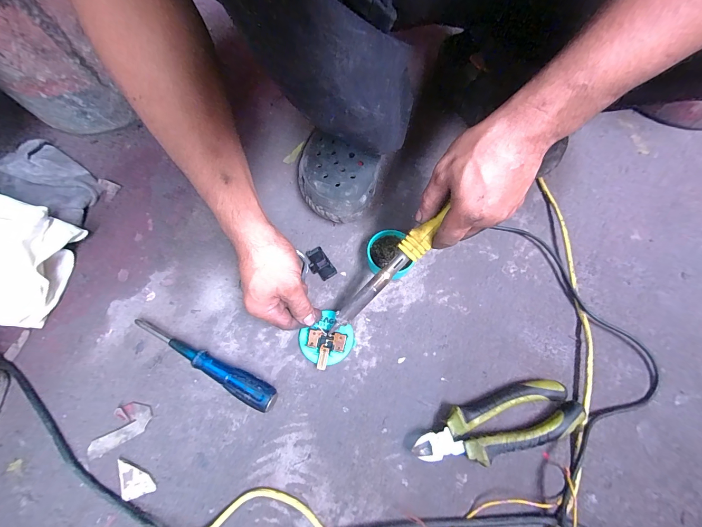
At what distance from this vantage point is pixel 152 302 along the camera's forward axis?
387 mm

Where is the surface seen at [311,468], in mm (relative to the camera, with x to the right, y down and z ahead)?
(-41, 216, 318)

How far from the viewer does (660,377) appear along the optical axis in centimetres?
34.7

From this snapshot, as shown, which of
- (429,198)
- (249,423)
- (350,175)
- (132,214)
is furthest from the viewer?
(132,214)

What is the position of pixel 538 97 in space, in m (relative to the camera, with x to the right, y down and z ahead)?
(0.138, -0.122, 0.222)

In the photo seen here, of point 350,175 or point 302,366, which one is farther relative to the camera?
point 350,175

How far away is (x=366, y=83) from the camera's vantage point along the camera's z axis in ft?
0.823

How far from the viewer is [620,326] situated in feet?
1.212

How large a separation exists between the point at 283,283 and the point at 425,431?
0.223 meters

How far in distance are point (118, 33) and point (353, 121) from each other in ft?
0.617

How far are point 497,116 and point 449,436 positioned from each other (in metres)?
0.305

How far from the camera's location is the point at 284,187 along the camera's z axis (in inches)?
17.97

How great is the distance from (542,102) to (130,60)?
0.314 meters

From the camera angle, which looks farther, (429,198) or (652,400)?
(652,400)

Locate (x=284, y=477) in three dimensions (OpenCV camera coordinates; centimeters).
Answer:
(-7.0, 22.3, 31.5)

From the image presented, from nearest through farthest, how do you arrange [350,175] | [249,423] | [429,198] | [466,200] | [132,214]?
[466,200] < [429,198] < [249,423] < [350,175] < [132,214]

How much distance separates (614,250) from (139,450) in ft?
2.064

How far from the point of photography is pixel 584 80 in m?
0.205

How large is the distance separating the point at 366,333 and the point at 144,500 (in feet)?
0.939

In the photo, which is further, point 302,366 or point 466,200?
point 302,366

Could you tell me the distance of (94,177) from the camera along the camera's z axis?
46.0 cm

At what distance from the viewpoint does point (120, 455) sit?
324 millimetres

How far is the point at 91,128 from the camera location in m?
0.474
